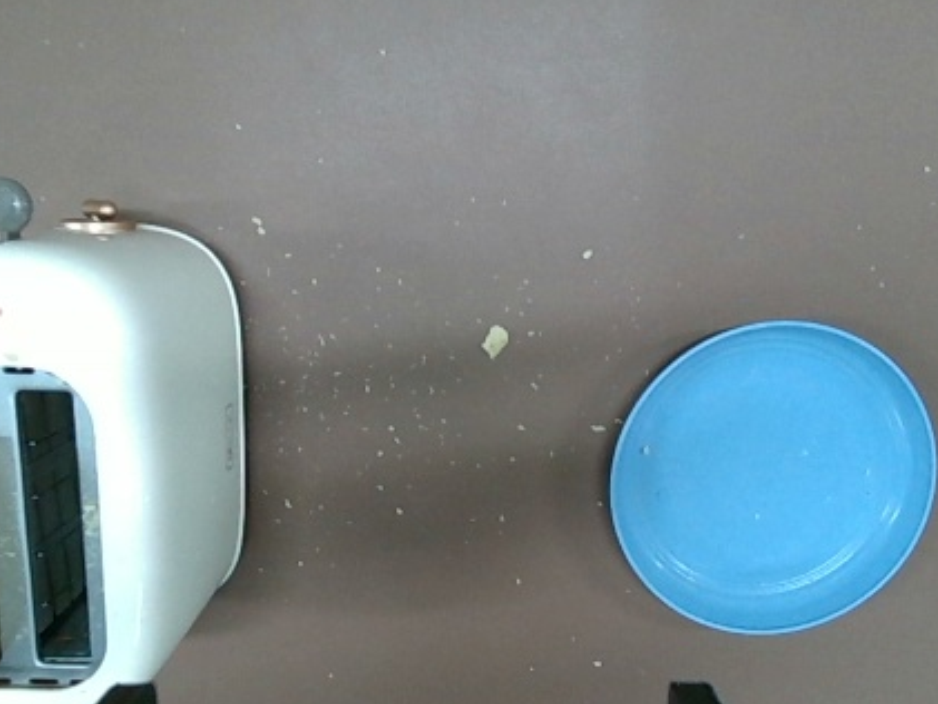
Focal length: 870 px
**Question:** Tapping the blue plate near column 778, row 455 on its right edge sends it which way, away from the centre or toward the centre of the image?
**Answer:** toward the centre

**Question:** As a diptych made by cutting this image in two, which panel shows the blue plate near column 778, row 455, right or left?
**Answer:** right

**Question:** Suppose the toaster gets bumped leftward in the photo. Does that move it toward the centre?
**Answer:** no

